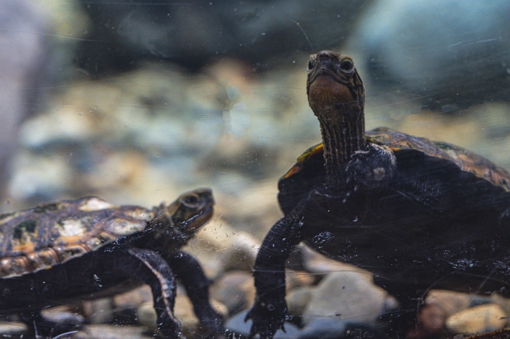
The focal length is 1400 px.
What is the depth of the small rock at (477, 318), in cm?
71.5
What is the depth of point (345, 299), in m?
0.708
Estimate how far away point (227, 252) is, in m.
0.702
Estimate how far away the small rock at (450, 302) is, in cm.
71.1
